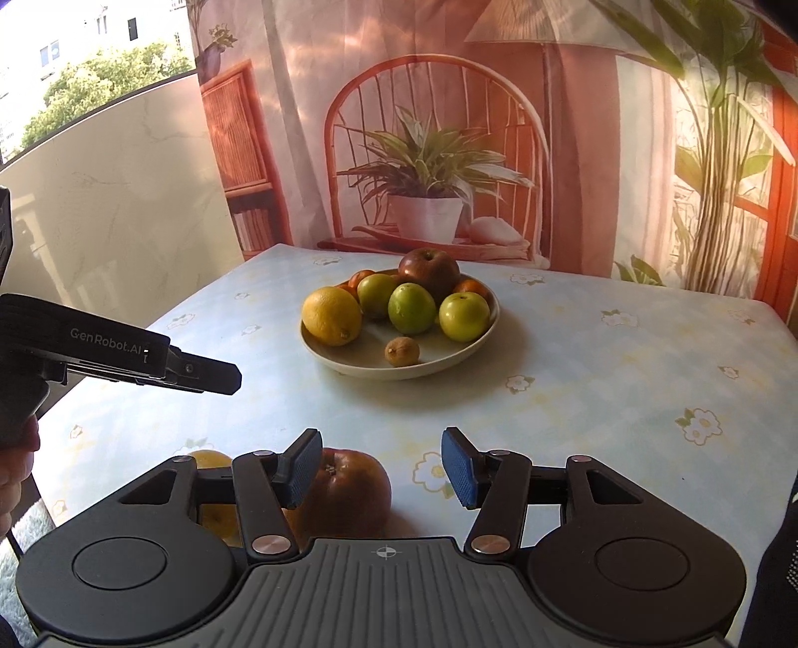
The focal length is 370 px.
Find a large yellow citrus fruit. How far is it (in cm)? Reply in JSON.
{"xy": [330, 311], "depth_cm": 32.9}
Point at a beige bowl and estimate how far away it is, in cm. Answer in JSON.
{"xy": [367, 347], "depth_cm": 34.8}
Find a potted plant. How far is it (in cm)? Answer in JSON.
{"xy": [428, 169], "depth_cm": 55.6}
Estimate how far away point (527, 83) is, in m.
0.400
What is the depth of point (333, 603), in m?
0.044
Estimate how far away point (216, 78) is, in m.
0.592
